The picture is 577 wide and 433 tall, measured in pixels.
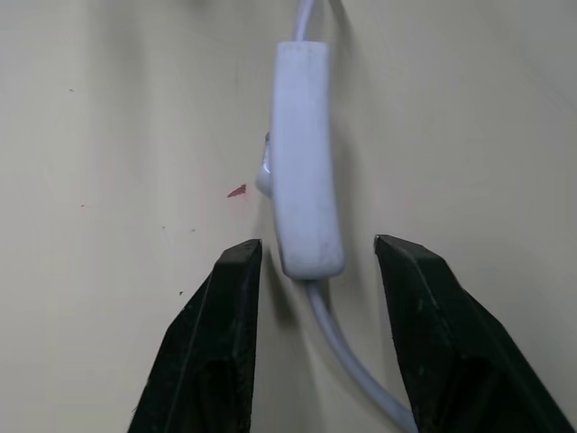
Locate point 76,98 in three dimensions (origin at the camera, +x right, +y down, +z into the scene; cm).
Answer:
(-8.6, -4.9, 14.5)

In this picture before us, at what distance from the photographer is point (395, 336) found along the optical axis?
0.09 m

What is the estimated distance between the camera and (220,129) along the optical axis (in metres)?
0.14

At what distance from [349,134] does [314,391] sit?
0.09m

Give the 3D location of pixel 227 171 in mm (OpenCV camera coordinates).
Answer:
(-20, -16, 128)

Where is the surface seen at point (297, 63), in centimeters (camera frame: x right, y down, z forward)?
(0.4, -4.1, 9.5)

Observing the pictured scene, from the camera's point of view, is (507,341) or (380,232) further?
(380,232)

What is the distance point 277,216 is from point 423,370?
4.7 cm

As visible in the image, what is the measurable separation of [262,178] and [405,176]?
0.174ft

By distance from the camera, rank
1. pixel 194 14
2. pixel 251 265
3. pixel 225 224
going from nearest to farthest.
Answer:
pixel 251 265
pixel 225 224
pixel 194 14

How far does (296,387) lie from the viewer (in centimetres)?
9.8

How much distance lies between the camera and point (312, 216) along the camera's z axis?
0.287 ft

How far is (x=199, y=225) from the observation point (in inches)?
4.76

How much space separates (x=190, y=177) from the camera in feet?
0.42

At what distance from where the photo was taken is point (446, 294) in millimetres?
69

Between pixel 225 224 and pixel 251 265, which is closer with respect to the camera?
pixel 251 265

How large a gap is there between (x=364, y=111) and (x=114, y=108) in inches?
3.89

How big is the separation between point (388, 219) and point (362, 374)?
4.8cm

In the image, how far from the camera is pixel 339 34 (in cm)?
14.8

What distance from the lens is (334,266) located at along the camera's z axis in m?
0.09

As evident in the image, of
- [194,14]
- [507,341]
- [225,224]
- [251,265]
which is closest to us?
[507,341]
